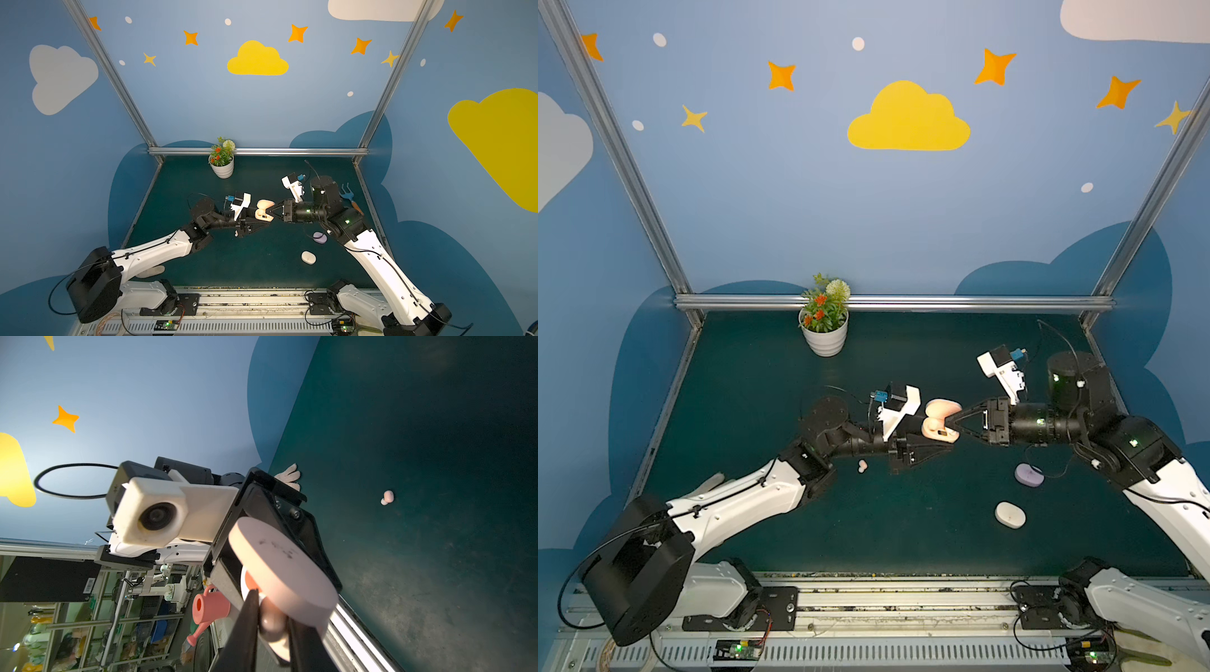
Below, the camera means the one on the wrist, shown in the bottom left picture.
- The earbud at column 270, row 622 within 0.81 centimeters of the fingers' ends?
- No.
